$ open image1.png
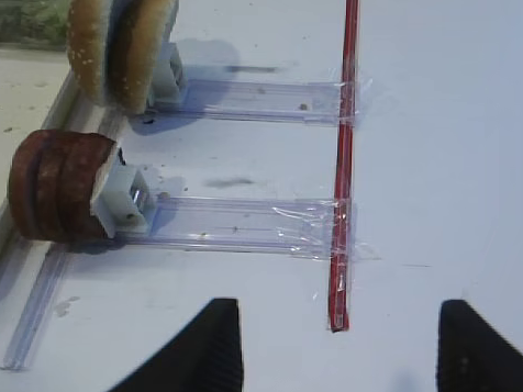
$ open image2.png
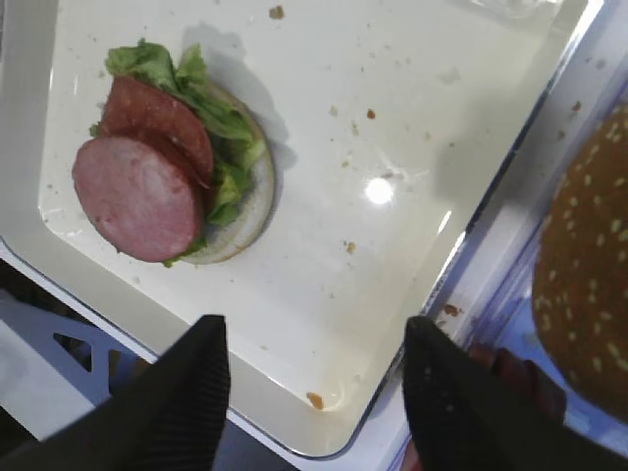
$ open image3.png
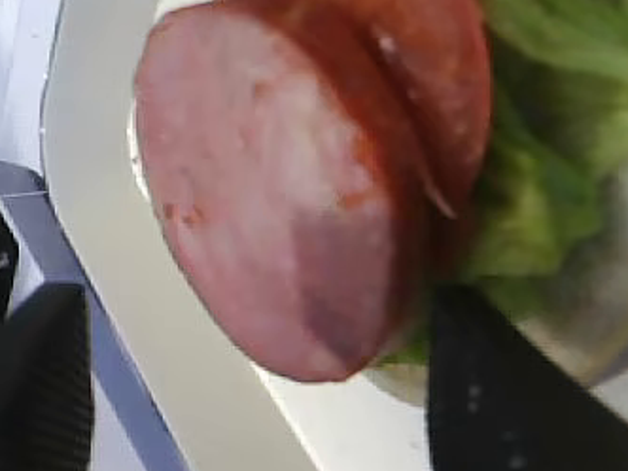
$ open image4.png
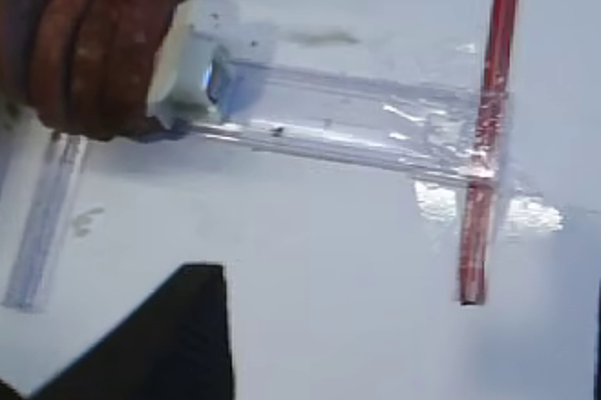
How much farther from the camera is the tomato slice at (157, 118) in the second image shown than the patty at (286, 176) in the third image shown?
0.071 metres
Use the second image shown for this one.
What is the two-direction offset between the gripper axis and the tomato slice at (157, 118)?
0.065 metres to the left; 0.040 metres up
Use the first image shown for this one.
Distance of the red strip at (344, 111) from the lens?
~0.397 metres
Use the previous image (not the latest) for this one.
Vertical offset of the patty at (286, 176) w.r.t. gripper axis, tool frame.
0.017 metres up
